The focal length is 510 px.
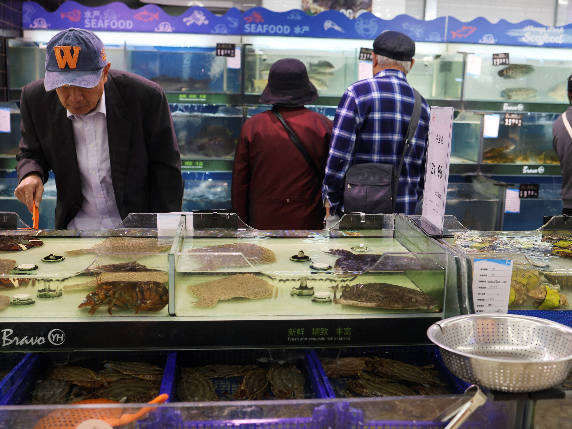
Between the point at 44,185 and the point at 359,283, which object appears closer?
the point at 359,283

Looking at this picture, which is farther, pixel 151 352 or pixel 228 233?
pixel 228 233

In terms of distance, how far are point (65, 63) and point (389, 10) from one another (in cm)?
420

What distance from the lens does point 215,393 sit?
1.52 m

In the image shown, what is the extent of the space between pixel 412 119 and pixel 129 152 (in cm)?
155

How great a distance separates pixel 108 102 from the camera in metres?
2.45

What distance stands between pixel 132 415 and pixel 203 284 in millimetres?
508

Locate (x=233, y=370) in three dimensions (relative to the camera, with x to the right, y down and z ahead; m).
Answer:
(-0.16, 0.49, 1.63)

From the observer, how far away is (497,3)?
228 inches

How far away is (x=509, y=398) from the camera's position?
1084 millimetres

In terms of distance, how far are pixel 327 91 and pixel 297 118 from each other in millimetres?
1718

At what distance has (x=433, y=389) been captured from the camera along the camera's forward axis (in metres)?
1.55

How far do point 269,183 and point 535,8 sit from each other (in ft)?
14.6

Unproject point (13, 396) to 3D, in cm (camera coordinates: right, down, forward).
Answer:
(-75, 50, 143)

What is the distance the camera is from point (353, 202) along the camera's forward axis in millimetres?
2858

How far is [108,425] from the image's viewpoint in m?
1.11

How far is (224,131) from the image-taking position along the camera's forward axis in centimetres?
477

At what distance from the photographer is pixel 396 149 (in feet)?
9.67

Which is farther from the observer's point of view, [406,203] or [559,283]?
[406,203]

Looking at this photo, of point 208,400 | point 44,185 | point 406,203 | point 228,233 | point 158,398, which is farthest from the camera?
point 44,185

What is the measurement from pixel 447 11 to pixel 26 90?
4744mm

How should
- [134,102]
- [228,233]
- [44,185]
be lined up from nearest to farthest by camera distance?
[228,233]
[134,102]
[44,185]

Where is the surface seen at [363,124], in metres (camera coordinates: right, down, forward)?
(0.44, -0.51, 2.92)
